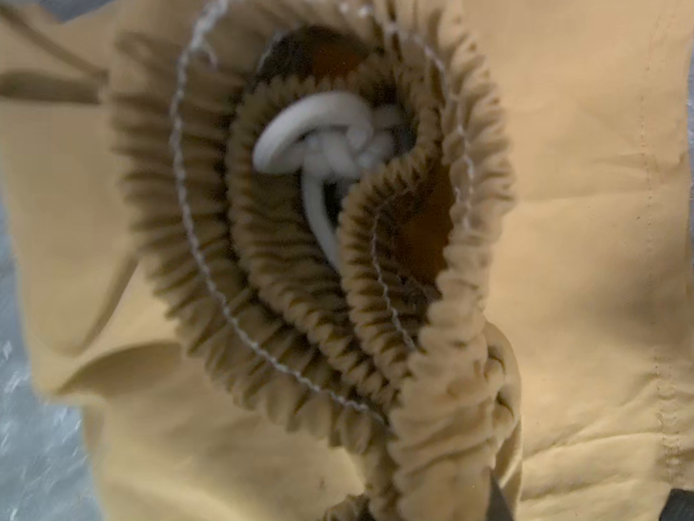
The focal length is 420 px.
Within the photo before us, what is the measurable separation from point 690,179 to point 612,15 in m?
0.082

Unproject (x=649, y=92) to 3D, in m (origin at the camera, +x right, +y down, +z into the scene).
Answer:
(0.138, -0.073, 0.169)

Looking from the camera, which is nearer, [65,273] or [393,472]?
[393,472]

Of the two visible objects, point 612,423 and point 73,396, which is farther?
point 73,396

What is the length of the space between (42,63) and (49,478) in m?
0.183

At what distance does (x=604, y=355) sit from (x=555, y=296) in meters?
0.039

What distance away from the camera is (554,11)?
6.31 inches

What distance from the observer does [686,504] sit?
0.421 ft

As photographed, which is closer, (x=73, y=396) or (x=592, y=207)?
(x=592, y=207)

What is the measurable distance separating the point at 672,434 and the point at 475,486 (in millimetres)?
186

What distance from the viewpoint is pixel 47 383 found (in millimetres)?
221

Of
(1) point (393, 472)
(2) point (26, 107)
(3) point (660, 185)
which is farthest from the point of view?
(2) point (26, 107)

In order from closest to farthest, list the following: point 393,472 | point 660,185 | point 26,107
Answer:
point 393,472
point 660,185
point 26,107

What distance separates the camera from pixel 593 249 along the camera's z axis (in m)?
0.181

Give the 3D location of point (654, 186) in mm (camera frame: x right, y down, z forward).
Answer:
(147, -33, 176)

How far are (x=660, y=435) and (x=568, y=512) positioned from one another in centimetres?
5.9

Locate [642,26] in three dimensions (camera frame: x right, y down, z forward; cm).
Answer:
(13.0, -9.7, 16.3)

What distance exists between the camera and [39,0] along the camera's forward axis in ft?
0.692

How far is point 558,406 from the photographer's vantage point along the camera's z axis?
0.626ft

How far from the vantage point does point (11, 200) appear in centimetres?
21.0

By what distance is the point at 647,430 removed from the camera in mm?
186

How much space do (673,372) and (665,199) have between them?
8.2cm

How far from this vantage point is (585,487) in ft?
0.628
